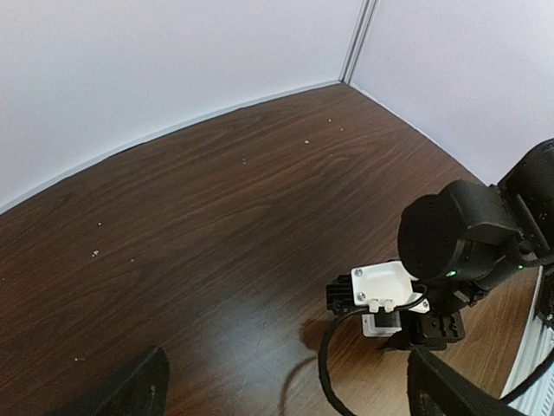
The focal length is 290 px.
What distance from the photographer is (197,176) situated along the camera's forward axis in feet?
1.458

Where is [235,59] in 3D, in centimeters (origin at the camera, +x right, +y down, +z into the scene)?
(-9.8, -32.0, 52.8)

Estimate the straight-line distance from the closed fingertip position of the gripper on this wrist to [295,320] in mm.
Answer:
245

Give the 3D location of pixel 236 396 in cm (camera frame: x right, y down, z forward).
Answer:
(-4.9, 18.6, 26.1)

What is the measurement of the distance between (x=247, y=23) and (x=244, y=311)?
1.686 feet

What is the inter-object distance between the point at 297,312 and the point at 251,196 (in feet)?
0.617

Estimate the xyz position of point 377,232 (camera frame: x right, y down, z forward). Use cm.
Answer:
(14.5, 2.4, 43.6)

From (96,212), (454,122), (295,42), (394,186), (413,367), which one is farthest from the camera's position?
(454,122)

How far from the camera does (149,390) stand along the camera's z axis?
7.9 cm

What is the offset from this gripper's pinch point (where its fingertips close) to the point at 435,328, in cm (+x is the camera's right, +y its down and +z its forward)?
(14.3, 5.3, 14.4)

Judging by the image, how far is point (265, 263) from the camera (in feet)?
1.212

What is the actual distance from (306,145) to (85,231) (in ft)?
1.345

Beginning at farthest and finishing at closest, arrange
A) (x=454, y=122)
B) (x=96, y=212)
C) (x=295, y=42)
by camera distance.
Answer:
(x=454, y=122) > (x=295, y=42) > (x=96, y=212)

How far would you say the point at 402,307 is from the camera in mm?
235

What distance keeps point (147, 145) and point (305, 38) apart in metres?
0.446

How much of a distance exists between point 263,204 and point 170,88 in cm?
28.3

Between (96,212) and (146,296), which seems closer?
(146,296)

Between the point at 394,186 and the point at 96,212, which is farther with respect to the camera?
the point at 394,186

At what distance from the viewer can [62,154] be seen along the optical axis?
39.2 centimetres

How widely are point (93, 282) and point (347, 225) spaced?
364mm

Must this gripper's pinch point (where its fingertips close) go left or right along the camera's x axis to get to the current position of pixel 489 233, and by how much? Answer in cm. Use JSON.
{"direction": "right", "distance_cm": 12.5}

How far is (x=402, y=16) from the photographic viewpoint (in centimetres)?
60.6

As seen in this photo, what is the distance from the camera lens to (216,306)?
32.2 centimetres

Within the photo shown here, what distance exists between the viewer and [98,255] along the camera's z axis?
0.328 meters

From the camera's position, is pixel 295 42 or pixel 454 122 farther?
pixel 454 122

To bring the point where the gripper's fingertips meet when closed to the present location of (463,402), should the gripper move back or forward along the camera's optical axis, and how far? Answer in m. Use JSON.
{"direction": "back", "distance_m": 0.038}

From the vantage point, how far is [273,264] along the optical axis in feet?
1.216
